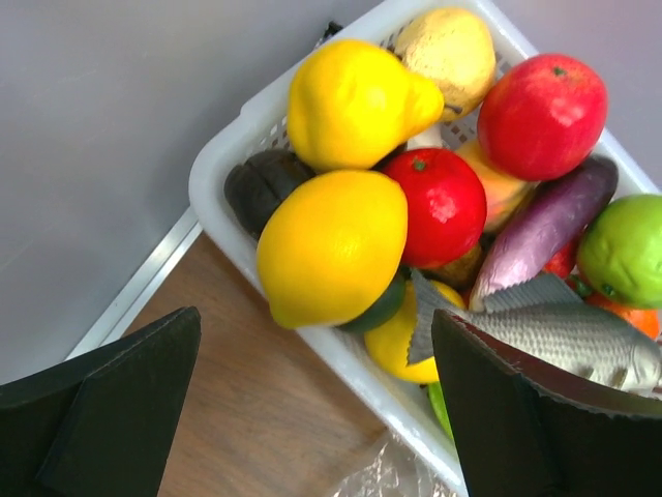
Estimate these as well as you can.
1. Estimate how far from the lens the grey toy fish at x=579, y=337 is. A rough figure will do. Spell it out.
twenty-five centimetres
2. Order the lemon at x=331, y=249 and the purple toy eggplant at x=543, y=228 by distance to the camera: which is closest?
the lemon
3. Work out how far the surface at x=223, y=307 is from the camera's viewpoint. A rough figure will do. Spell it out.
thirty-one centimetres
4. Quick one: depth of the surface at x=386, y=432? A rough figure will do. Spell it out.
thirty-three centimetres
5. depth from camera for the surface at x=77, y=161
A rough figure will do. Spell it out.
eighteen centimetres
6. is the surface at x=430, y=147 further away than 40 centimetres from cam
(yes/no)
no
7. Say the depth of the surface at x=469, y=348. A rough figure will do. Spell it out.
eleven centimetres
